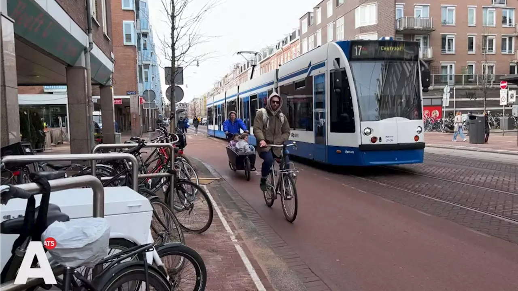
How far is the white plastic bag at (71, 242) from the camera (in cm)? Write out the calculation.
Edges: (41, 238), (109, 238)
Physical span: about 32.0 cm
Apparent span = 109 - 41 = 68 px
Focal length: about 410 px
Depth = focal length * physical span / apparent span = 410 * 32.0 / 68 = 192.9 cm
